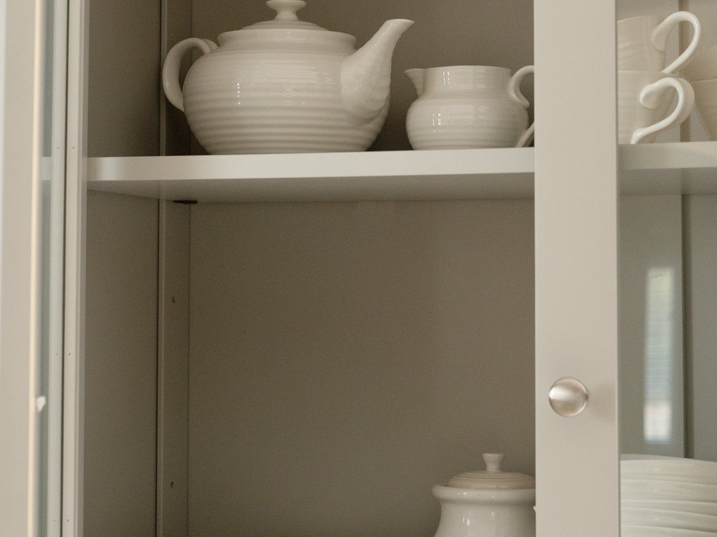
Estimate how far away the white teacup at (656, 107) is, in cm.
111.8
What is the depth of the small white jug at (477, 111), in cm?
133.5
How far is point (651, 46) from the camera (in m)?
1.123
